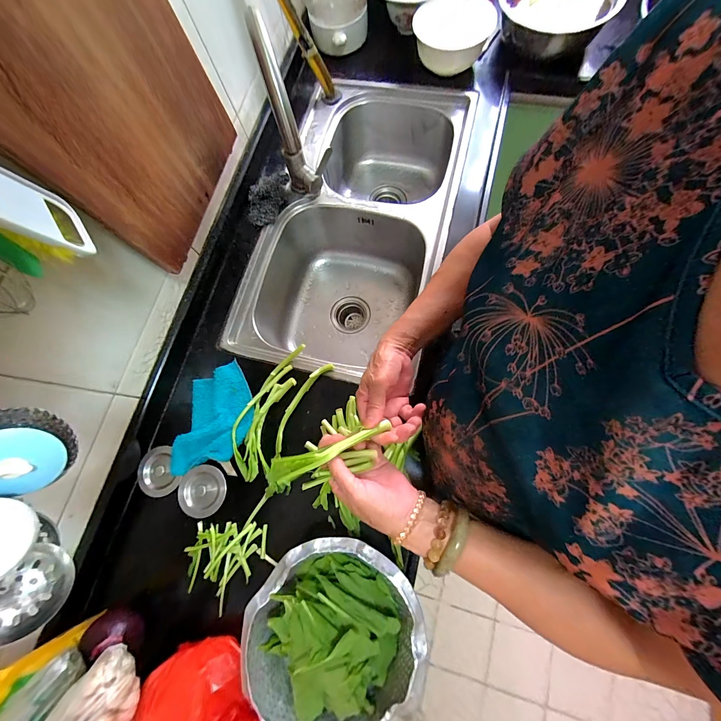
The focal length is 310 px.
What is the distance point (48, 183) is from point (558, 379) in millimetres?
530

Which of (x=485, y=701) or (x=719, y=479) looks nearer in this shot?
(x=719, y=479)

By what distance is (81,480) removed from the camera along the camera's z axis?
0.513 m

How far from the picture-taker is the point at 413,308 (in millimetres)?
432

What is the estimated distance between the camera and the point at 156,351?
597 mm

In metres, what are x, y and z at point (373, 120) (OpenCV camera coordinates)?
(0.036, -0.684, 0.885)

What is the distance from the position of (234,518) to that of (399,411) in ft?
1.223

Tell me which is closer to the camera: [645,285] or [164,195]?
[645,285]

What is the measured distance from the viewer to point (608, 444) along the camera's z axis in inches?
6.79

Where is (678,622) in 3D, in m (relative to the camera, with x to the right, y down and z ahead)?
(0.161, 0.133, 0.157)

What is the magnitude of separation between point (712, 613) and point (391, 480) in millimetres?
267

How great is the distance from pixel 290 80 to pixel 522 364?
3.334 ft

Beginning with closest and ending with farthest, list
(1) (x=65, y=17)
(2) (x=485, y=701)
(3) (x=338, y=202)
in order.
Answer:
(1) (x=65, y=17), (3) (x=338, y=202), (2) (x=485, y=701)

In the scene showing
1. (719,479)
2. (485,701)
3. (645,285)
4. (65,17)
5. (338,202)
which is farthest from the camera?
(485,701)

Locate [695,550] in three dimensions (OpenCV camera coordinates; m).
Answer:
(0.156, 0.088, 0.145)

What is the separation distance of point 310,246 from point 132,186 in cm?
50.0

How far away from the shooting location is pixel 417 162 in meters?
0.959

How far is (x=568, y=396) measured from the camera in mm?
198

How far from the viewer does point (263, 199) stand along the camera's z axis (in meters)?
0.721

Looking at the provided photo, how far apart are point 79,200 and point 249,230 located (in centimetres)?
39.5

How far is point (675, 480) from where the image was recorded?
6.01 inches

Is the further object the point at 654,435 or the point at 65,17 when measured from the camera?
the point at 65,17

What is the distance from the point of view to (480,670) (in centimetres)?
114.3
